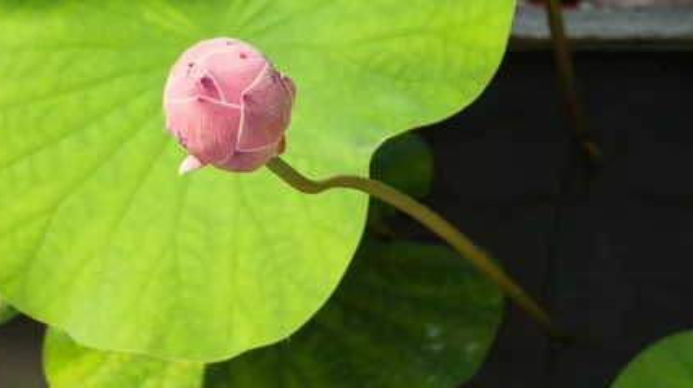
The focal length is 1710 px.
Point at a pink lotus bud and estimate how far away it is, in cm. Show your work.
Location: (227, 105)
Opposite edges: (198, 42), (256, 168)
Span in the image = sqrt((256 - 198)**2 + (168 - 42)**2) = 139 px
True span ~ 6.2 cm
Distance from the camera = focal length * true span / span in the image = 1710 * 6.2 / 139 = 76.3 cm
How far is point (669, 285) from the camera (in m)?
1.18
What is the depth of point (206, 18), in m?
1.02
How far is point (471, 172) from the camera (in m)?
1.30
